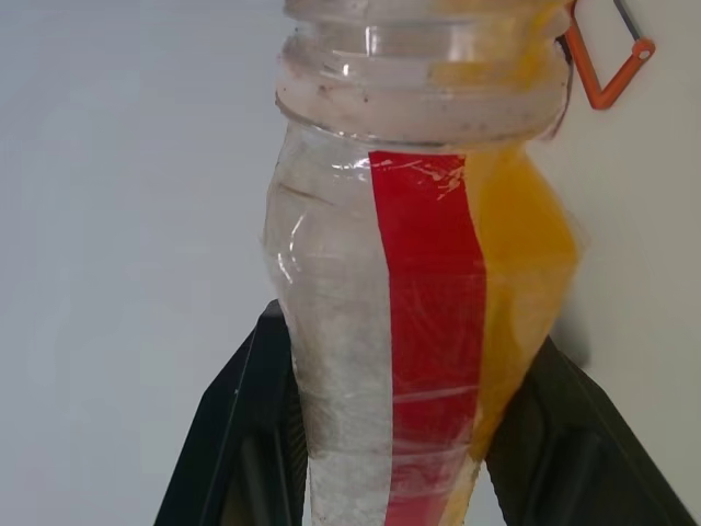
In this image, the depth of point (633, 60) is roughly 35 cm.
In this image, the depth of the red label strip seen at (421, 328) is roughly 6 cm.
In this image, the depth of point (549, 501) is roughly 6 cm.
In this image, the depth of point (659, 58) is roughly 33 cm.
